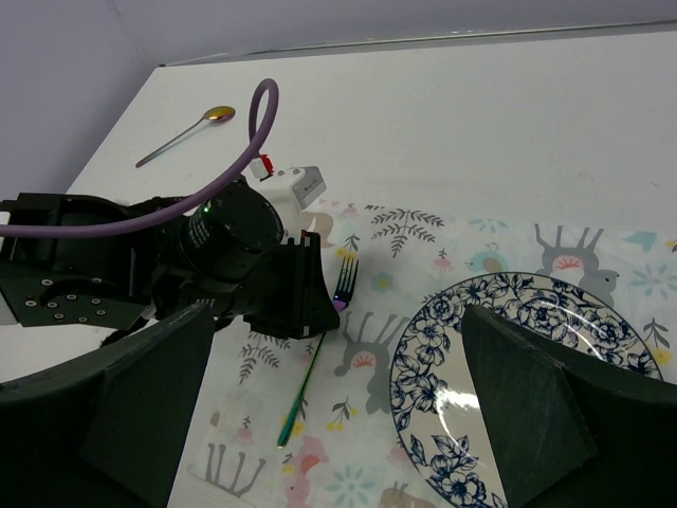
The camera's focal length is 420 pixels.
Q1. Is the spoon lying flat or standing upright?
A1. The spoon is lying flat.

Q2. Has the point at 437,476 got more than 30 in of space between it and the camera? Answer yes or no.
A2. No.

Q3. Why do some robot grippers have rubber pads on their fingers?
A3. Rubber pads add friction and a bit of give, so objects are less likely to slip or get damaged.

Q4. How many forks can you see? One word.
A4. One

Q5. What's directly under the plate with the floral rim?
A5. The plate is on a white cloth printed with animals and plants.

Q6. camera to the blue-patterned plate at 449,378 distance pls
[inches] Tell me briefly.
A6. The blue-patterned plate at 449,378 sits about 15.2 in away.

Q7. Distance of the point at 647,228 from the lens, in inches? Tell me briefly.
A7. It's 15.7 in away.

